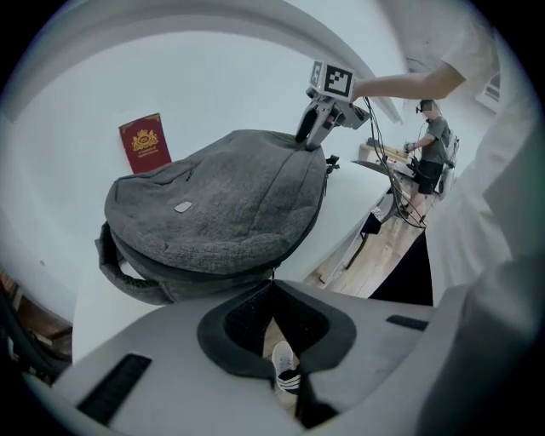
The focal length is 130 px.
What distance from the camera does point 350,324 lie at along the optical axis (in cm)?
4.2

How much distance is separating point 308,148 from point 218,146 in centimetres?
20.2

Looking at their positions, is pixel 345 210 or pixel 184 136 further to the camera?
pixel 184 136

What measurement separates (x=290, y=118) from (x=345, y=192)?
663 mm

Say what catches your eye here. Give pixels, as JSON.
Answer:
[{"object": "white shoe", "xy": [285, 371]}, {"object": "gold emblem", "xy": [144, 142]}]

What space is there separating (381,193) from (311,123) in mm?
243

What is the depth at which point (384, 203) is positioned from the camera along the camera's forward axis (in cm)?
77.8

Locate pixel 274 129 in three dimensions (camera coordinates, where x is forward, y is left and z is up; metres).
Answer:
(0.628, -0.017, 0.483)

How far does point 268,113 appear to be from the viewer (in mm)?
555

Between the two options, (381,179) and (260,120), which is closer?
(381,179)

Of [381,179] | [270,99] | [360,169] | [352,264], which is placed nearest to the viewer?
[381,179]

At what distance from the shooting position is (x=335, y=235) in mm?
152

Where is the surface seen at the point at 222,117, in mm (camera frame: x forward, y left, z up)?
(454, 211, 435)

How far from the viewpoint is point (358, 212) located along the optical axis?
18.6cm

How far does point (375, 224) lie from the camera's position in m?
0.686

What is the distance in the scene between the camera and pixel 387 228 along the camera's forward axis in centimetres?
110.5

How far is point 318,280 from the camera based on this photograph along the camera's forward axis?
0.865 metres

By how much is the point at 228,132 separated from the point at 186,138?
0.189 m
